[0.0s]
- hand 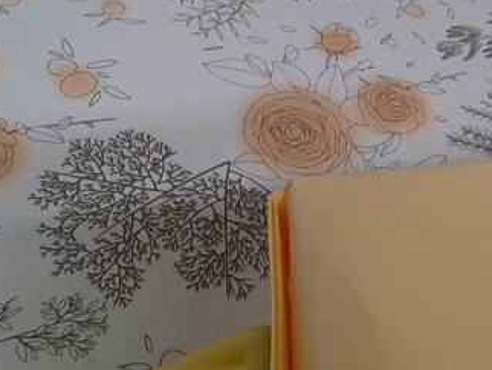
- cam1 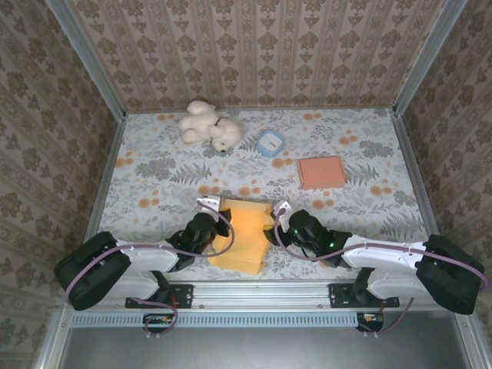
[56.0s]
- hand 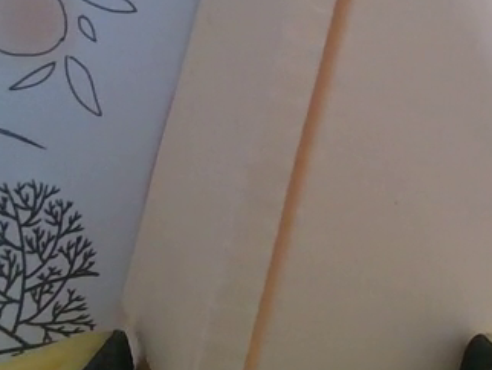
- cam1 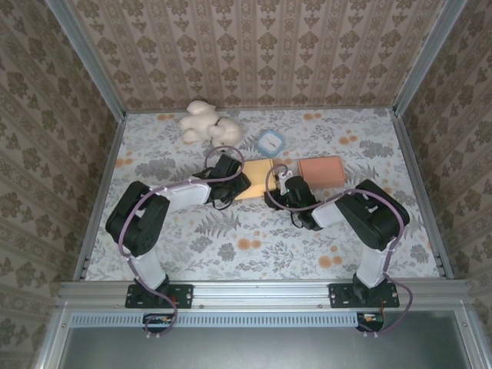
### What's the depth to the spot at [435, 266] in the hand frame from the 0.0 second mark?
2.6 inches

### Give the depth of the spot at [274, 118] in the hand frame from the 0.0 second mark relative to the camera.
8.4 inches

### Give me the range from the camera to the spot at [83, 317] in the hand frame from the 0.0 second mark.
6.4 inches

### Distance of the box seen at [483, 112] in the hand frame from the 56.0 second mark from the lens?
3.4 inches

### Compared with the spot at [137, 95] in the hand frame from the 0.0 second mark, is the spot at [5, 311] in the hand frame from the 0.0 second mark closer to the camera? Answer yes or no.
yes

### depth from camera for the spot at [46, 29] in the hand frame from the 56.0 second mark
3.7 inches

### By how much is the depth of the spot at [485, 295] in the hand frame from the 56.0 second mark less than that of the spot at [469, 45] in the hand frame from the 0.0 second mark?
6.4 inches

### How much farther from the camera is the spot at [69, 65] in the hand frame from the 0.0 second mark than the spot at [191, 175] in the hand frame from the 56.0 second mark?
4.9 inches

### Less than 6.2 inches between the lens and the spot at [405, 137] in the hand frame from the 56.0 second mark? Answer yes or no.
yes

